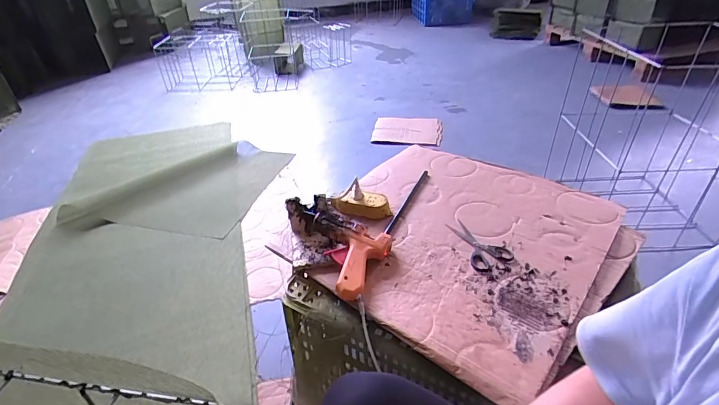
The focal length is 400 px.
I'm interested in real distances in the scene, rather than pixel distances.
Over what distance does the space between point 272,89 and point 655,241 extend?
198.4 cm

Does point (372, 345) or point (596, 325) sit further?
point (372, 345)

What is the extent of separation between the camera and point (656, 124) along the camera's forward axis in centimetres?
151.1

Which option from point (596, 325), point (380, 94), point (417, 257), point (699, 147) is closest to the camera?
point (596, 325)

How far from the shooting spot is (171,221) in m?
1.42

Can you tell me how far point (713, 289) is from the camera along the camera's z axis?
26.6 cm

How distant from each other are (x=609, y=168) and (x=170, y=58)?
2.48 metres

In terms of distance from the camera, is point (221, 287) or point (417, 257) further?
point (221, 287)

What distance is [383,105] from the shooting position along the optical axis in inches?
83.98

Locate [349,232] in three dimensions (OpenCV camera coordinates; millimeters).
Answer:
(-19, 57, 771)

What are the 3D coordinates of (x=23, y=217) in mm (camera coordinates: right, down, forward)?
(-1247, 57, 1491)

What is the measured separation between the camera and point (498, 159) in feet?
6.16

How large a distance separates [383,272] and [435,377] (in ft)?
0.65

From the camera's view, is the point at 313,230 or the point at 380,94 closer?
the point at 313,230

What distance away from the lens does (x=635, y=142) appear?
1.51 metres

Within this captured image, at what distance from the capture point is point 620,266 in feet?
2.39

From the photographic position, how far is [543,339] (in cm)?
60.7

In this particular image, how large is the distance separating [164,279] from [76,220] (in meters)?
0.47

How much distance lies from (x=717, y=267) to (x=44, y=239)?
169.0cm

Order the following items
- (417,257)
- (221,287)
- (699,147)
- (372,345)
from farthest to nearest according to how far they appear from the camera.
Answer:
(699,147) → (221,287) → (417,257) → (372,345)

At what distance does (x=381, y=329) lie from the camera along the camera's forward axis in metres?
0.68

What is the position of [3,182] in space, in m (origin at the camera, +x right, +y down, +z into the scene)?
(-1.465, -0.081, 1.654)

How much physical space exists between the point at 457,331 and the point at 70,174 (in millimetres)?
1695
